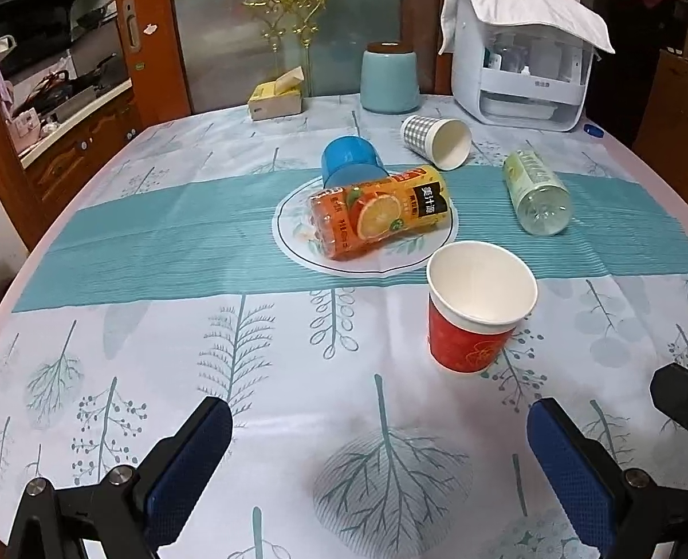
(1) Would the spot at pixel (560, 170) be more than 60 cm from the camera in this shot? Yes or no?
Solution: no
